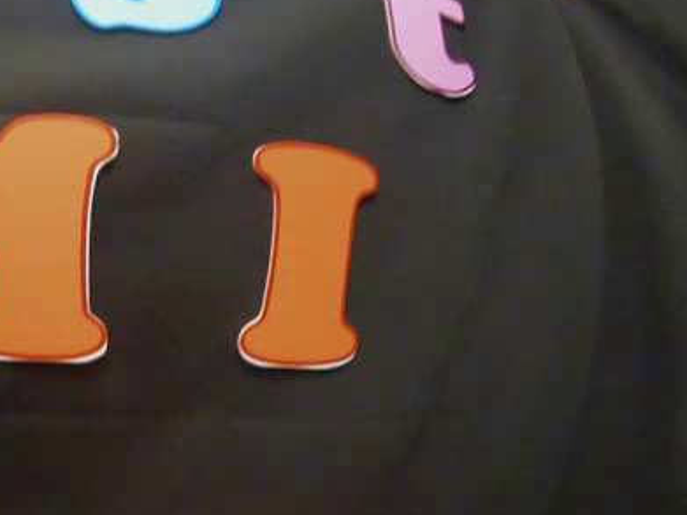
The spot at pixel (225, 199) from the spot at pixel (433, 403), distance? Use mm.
434 mm

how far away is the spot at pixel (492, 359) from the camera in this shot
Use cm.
87.5 cm

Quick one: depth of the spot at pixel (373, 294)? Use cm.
78.2 cm

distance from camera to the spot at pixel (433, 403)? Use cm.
82.4 cm

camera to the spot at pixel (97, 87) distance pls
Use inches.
25.2 in

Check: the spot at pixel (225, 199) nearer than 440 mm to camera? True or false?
false

